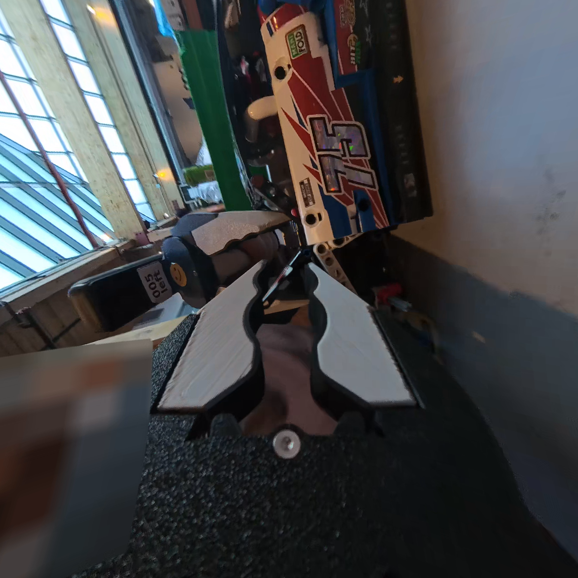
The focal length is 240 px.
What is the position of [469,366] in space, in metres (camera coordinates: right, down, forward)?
(0.080, 0.034, 0.108)

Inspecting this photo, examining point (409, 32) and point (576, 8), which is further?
point (409, 32)

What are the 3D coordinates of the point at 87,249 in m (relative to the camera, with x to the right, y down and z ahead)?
(-3.853, -0.761, 4.629)

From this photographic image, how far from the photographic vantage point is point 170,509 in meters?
0.043

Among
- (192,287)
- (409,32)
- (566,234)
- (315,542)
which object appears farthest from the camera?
(192,287)

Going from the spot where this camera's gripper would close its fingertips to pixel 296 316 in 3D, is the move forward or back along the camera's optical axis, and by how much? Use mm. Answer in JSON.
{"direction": "forward", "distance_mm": 305}

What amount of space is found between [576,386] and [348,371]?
6.5 centimetres

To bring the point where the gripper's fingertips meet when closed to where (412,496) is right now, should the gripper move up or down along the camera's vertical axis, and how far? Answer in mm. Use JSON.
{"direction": "down", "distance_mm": 52}

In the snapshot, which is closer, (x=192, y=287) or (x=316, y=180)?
(x=316, y=180)

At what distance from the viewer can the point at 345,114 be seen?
10.2 cm

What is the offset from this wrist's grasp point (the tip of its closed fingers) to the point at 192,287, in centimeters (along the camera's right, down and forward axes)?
(-9.3, 1.3, 8.3)

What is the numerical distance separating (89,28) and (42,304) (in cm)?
584.2

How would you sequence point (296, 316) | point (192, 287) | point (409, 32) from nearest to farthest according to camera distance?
point (409, 32) < point (192, 287) < point (296, 316)

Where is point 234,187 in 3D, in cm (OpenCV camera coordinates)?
(-10.4, -19.2, 45.9)

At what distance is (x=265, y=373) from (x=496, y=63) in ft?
1.093

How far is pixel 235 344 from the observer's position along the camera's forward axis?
0.081m

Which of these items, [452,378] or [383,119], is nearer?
[452,378]

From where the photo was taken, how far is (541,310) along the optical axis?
73 mm

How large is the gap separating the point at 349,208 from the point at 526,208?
5.9cm

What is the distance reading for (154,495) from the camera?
1.74 inches

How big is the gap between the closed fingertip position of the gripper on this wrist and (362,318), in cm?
7.1

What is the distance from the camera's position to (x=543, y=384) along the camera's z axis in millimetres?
79

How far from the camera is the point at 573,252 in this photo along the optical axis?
0.062 m

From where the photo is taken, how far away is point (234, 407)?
0.067m

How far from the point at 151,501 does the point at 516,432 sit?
124mm

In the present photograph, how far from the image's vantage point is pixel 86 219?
16.092 feet

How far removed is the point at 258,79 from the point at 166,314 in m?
4.671
